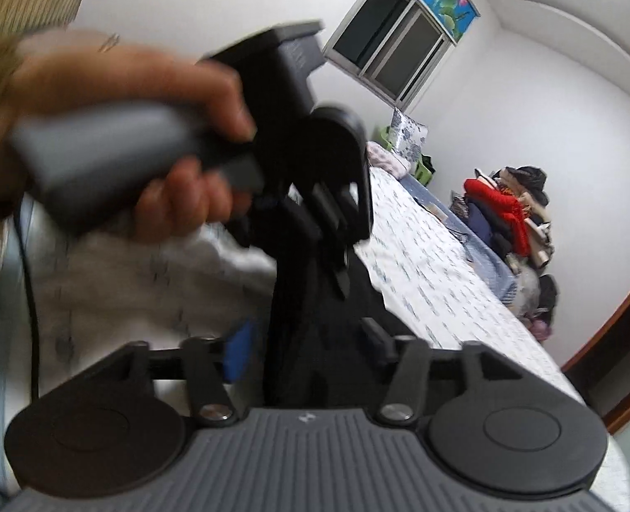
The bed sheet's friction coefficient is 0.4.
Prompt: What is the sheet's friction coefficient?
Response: It is 0.4

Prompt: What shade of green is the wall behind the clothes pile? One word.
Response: White

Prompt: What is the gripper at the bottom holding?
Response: It doesn't appear to be holding anything.

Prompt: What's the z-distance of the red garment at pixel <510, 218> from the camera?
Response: 1.80 meters

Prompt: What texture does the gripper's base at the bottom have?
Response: Parallel vertical ridges

